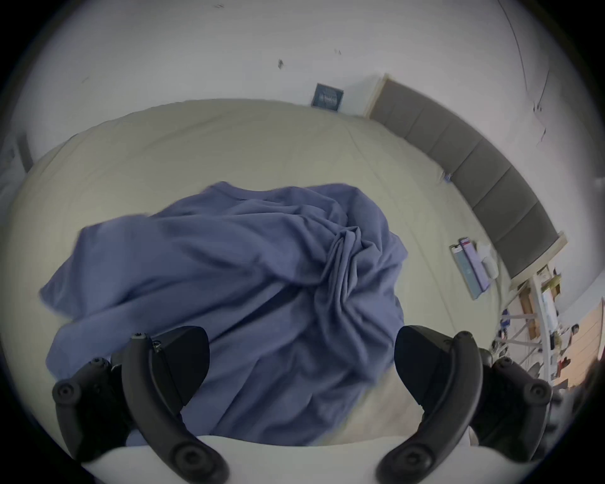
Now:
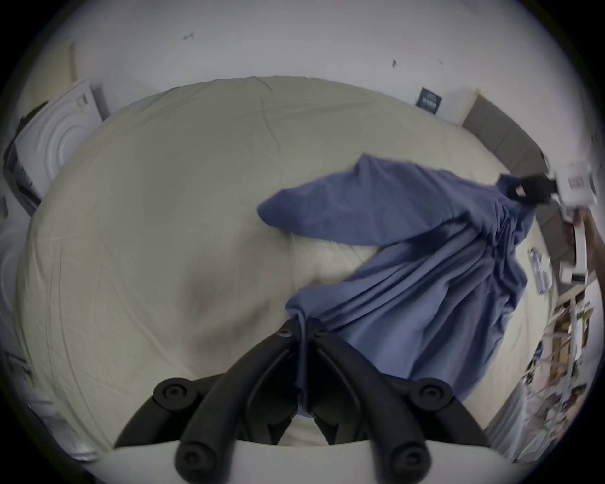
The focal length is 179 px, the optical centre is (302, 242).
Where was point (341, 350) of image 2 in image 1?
on the gripper
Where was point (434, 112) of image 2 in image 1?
[335, 109]
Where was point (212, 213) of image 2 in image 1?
out of view
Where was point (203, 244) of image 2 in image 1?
out of view
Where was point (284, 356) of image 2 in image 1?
on the gripper
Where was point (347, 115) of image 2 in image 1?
[170, 144]
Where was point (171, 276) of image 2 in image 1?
out of view
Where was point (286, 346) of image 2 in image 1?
on the gripper
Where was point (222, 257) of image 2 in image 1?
out of view
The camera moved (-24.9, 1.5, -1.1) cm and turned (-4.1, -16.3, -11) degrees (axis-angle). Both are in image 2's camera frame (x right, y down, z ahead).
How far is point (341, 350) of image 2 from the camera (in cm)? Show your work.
Same point in image 1: it moves with the camera, so can't triangulate
Estimated depth: about 6.9 cm
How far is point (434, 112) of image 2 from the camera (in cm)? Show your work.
Same point in image 1: (335, 109)
Lens distortion: too large to triangulate
Estimated depth: about 71.6 cm
